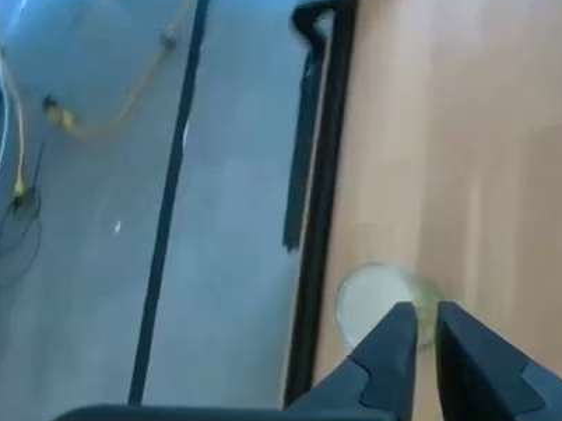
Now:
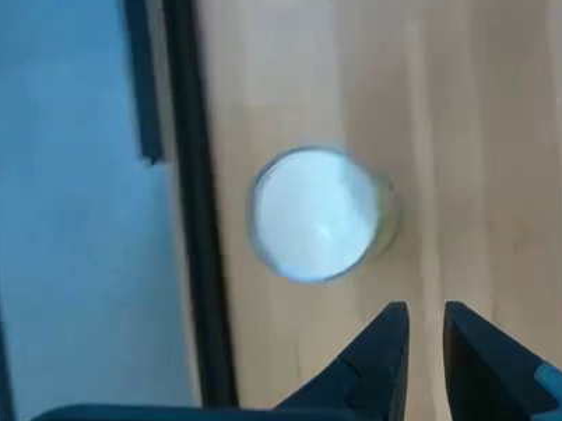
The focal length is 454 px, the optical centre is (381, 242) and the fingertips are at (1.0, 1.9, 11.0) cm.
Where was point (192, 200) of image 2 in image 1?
[306, 280]
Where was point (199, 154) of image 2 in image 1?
[318, 251]
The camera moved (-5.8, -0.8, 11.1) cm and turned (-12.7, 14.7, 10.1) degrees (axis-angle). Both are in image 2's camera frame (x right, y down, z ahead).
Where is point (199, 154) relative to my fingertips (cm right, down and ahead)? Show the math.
Same point in image 1: (318, 251)
Lens distortion: small, but the shift is too small to rely on once the turn is undone
Estimated depth ≈ 32.2 cm
Right of the camera = (x - centre x) * depth / focal length = (199 - 381) * 32.2 / 454 = -12.9 cm
Down from the camera = (y - centre y) * depth / focal length = (154 - 242) * 32.2 / 454 = -6.2 cm
From the fingertips = (right, down, depth) - fingertips = (-12.9, -6.2, 32.2) - (1.0, 1.9, 11.0) = (-13.9, -8.1, 21.2) cm
Is that point where the fingertips would close? no
